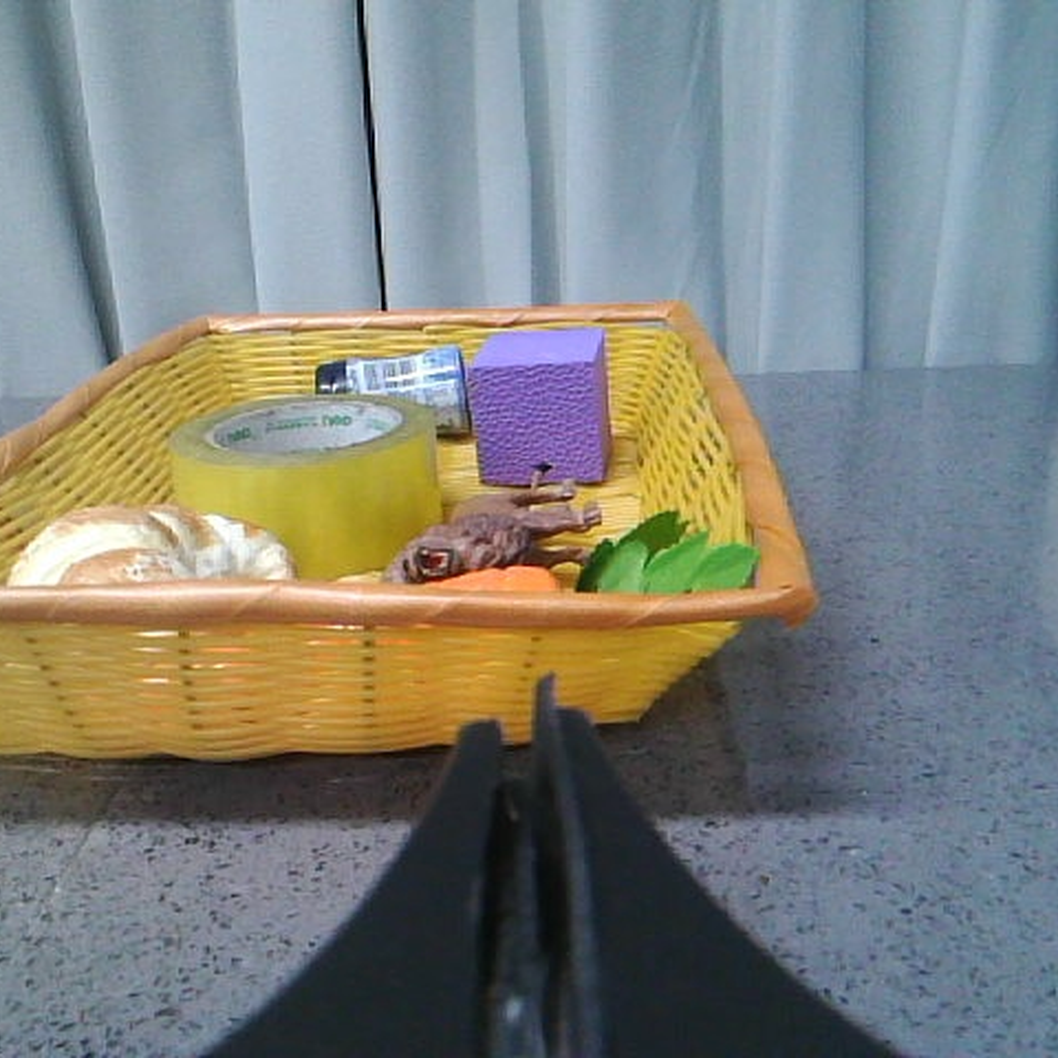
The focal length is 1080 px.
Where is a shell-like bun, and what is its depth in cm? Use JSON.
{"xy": [95, 545], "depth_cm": 33.2}
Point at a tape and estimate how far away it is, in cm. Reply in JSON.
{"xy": [329, 472], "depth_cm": 41.6}
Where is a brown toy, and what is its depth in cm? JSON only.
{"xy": [497, 527], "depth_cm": 39.0}
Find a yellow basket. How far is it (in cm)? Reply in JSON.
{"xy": [208, 671], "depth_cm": 27.1}
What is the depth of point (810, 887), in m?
0.26
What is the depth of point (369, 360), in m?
0.58
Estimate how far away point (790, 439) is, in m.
0.61
